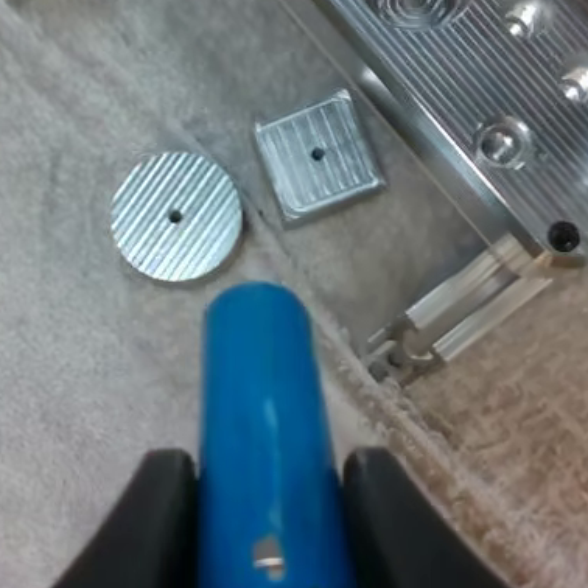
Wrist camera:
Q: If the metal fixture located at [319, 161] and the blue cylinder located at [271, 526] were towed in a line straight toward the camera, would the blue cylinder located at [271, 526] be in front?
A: Yes
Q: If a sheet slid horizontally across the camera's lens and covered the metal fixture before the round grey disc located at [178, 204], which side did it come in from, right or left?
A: Right
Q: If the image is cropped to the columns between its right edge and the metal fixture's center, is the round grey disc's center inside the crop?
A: No
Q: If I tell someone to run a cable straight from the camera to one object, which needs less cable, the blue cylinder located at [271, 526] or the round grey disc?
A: The blue cylinder
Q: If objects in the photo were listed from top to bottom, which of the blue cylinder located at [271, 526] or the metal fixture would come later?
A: The blue cylinder
